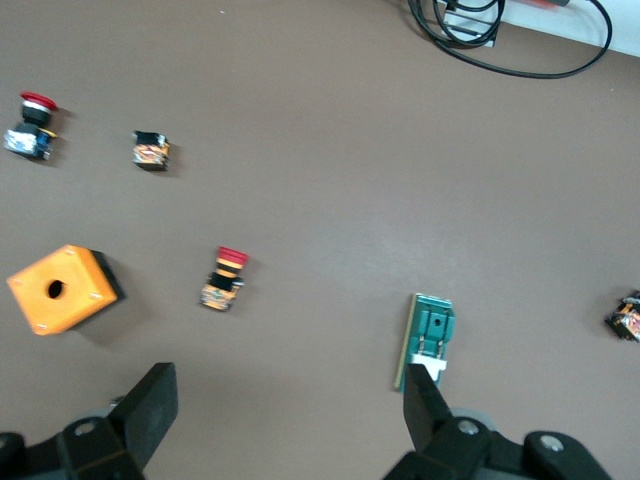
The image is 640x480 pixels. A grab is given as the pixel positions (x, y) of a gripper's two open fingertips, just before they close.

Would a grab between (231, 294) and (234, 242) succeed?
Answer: No

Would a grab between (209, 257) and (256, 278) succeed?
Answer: Yes

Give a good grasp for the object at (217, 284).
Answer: [[207, 271], [250, 288]]

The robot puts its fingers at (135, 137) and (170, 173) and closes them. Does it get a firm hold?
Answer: Yes

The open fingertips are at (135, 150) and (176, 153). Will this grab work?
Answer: Yes

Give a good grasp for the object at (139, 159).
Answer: [[149, 187], [162, 123]]

